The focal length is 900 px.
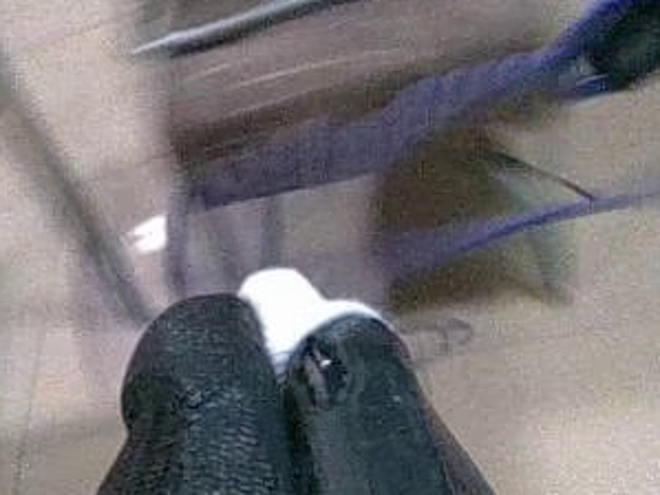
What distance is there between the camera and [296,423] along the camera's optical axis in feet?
0.245

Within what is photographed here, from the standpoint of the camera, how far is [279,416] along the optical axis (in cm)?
7.5

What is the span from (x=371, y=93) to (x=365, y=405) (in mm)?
834

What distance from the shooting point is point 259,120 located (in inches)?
34.85

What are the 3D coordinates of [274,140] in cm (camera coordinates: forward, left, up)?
(90.5, 5.6, 10.8)

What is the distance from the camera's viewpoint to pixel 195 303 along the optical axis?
90 mm

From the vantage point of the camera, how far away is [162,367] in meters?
0.078

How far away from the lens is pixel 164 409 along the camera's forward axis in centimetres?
7.2

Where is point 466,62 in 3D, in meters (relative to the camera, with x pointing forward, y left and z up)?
(0.880, -0.126, 0.174)

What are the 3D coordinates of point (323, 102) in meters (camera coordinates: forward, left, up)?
(0.884, 0.008, 0.141)

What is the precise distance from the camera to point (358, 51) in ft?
2.872

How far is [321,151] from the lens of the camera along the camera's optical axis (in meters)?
0.929

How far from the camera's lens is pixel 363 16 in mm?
907
